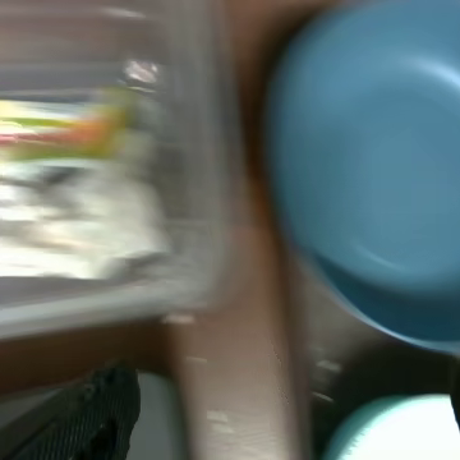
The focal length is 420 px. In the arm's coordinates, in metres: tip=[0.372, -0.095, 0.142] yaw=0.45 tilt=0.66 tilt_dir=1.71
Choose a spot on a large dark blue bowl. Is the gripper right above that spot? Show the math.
Large dark blue bowl: at (437, 155)
Where the gripper would land: (229, 329)
Gap right in the image ≈ 0.133 m
Gap up in the image ≈ 0.115 m
Image right, in the arm's axes = (cos(yaw), sin(yaw)) = (cos(0.45), sin(0.45)) = (0.900, 0.435)
Image up, in the arm's axes = (-sin(yaw), cos(yaw)) = (-0.435, 0.900)
Move = gap right × image right + gap up × image up = 0.133 × (0.900, 0.435) + 0.115 × (-0.435, 0.900) = (0.070, 0.161) m
Goal = tip + move = (0.372, -0.095) + (0.070, 0.161) = (0.442, 0.066) m
Distance to move = √(0.070² + 0.161²) = 0.176 m
Lined up (within 0.02 m)? 0.176 ≥ 0.02, so no
